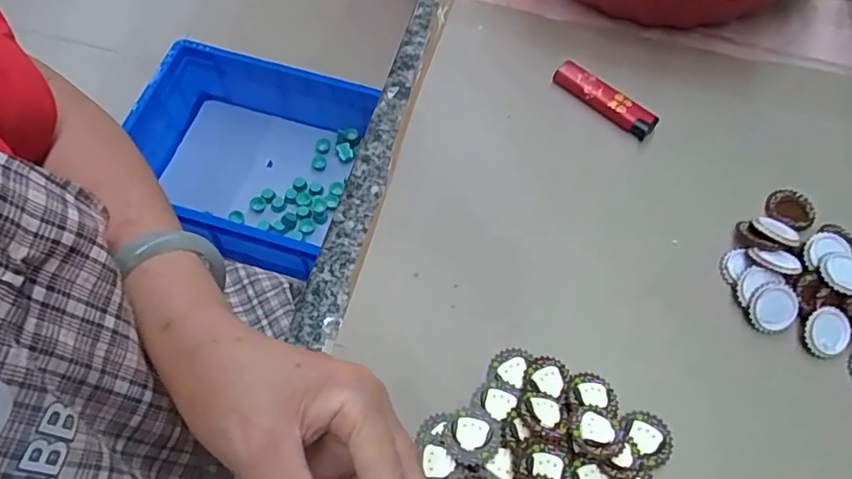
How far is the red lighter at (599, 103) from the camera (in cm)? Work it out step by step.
Edge pixels: (557, 68), (652, 131)
Physical size ~ 7.6 cm
Size in pixels = sqrt((652 - 557)**2 + (131 - 68)**2) = 114 px
Focal length ~ 550 px
Depth = focal length * physical size / size in pixels = 550 * 7.6 / 114 = 36.7 cm
